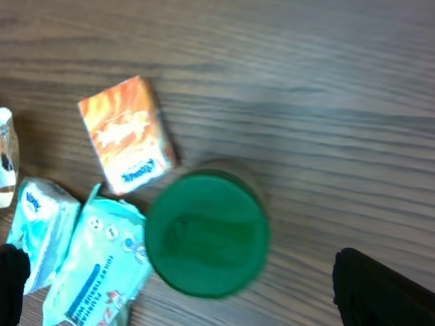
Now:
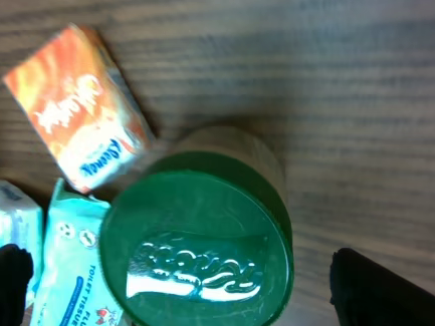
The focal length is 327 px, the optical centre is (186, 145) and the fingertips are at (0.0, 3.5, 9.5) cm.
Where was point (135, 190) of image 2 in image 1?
[169, 189]
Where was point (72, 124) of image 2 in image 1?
[123, 143]
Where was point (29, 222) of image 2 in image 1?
[70, 212]
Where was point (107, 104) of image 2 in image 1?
[152, 133]
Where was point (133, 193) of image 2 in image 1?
[168, 191]
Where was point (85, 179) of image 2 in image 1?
[123, 184]
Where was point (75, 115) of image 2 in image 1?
[127, 137]
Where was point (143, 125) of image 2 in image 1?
[172, 153]
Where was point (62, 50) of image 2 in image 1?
[127, 91]
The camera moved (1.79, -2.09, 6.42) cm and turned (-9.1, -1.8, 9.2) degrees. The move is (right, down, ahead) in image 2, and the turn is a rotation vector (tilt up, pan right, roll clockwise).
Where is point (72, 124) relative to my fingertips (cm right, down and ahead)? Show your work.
Match in image 1: (123, 143)
Lens distortion: small
Corrected for the turn = (123, 143) rotated by (9.1, 1.8, -9.2) degrees = (129, 100)
Disparity in x = 129 - 72 = 57 px
Pixels from centre = 129 - 186 = -57 px
Depth = (focal length · move right - pixels from centre · move ahead) / disparity = (327 · 1.79 - (-57) · 6.42) / 57 = (585.33 - (-365.94)) / 57 = 951.27 / 57 = 16.7 cm
Right of the camera = (x - centre x) · depth / focal length = (72 - 186) · 16.7 / 327 = -5.8 cm
Down from the camera = (y - centre y) · depth / focal length = (124 - 145) · 16.7 / 327 = -1.1 cm
From the fingertips = (right, down, depth) - fingertips = (-5.8, -1.1, 16.7) - (0.0, 3.5, 9.5) = (-5.8, -4.6, 7.2) cm
Between the fingers? no
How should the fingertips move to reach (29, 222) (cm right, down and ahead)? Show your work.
Match in image 1: (70, 212)
Lens distortion: small
Corrected for the turn = (70, 212) rotated by (9.1, 1.8, -9.2) degrees = (92, 175)
Disparity in x = 92 - 29 = 63 px
Pixels from centre = 92 - 186 = -94 px
Depth = (focal length · move right - pixels from centre · move ahead) / disparity = (327 · 1.79 - (-94) · 6.42) / 63 = (585.33 - (-603.48)) / 63 = 1188.81 / 63 = 18.9 cm
Right of the camera = (x - centre x) · depth / focal length = (29 - 186) · 18.9 / 327 = -9.1 cm
Down from the camera = (y - centre y) · depth / focal length = (222 - 145) · 18.9 / 327 = 4.5 cm
From the fingertips = (right, down, depth) - fingertips = (-9.1, 4.5, 18.9) - (0.0, 3.5, 9.5) = (-9.1, 1.0, 9.4) cm
Between the fingers? no
